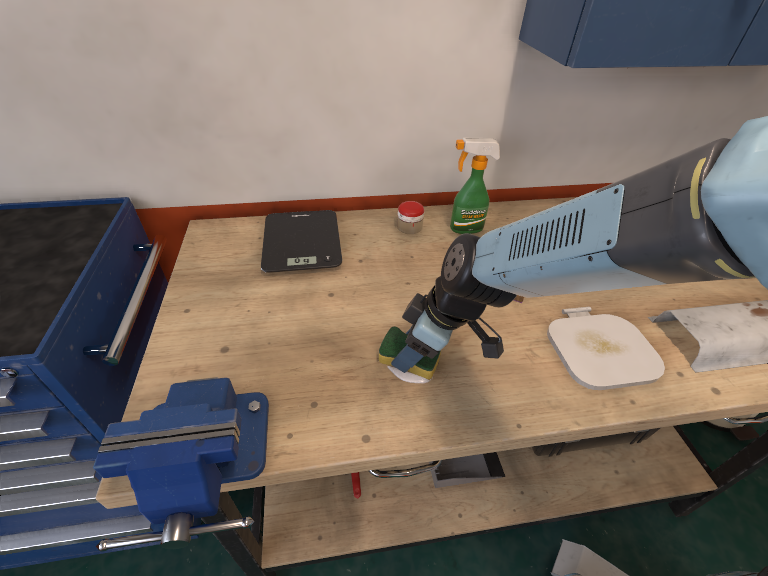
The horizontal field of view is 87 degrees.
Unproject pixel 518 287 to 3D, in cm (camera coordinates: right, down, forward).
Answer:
(13.9, -0.1, 41.8)

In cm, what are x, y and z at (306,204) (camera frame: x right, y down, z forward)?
(-19.4, -20.9, 101.5)

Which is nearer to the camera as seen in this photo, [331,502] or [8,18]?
[8,18]

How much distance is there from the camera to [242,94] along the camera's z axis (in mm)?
823

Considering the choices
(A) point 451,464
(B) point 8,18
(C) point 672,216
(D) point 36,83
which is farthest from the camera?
(A) point 451,464

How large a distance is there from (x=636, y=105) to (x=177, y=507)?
1.20 meters

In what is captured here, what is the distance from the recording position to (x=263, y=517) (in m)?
1.15

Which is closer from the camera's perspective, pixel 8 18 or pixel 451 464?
pixel 8 18

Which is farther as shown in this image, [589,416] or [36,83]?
[36,83]

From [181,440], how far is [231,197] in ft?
2.18

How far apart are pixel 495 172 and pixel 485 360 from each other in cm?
55.2

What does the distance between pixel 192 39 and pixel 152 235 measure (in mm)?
473

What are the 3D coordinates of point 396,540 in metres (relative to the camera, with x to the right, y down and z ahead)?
(0.033, 0.668, 1.071)

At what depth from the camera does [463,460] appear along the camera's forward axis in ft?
4.03

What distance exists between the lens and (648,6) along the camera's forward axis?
2.063ft

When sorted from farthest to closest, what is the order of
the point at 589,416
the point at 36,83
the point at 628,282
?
the point at 36,83
the point at 589,416
the point at 628,282

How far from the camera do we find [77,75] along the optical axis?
0.76 meters

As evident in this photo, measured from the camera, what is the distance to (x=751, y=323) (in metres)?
0.72

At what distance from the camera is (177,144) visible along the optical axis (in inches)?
34.19

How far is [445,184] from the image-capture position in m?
1.04

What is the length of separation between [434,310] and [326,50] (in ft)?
1.90

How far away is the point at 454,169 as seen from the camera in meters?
1.01

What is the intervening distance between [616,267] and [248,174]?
843 millimetres
